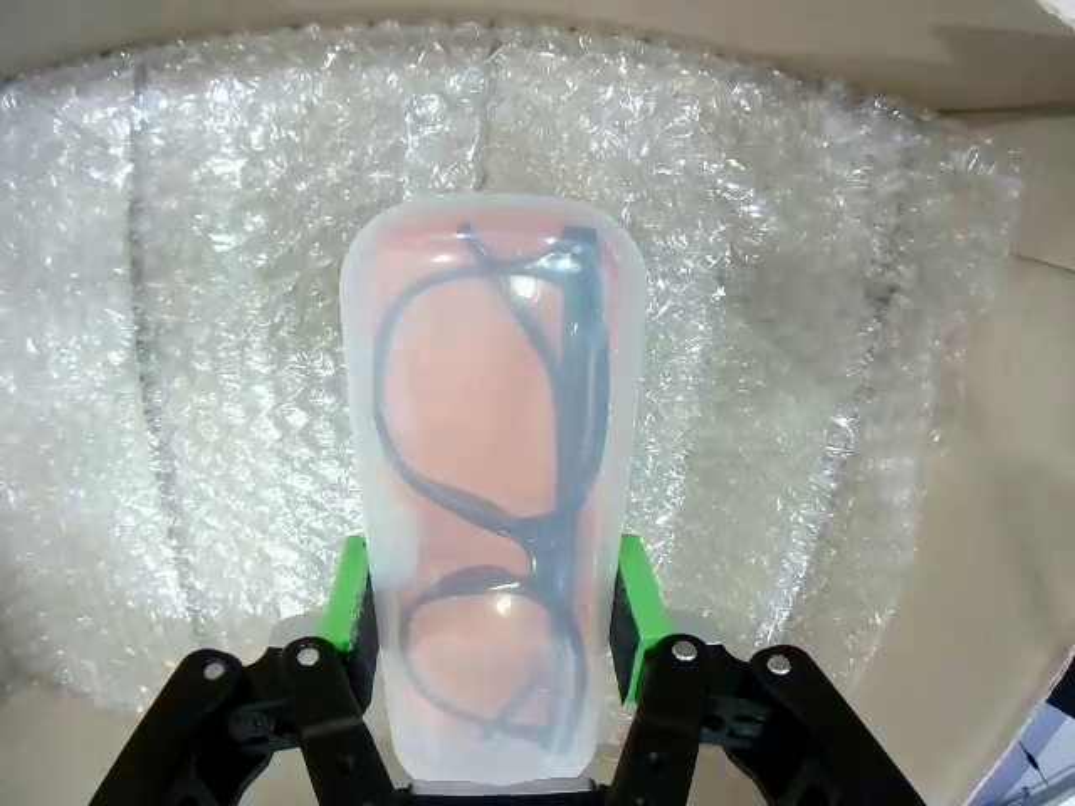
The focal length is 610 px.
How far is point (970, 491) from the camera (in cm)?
12.8
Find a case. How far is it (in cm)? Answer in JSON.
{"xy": [491, 487], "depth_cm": 12.6}
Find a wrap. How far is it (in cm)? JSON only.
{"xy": [204, 336], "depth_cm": 14.7}
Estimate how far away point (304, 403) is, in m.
0.16
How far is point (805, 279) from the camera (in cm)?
15.2
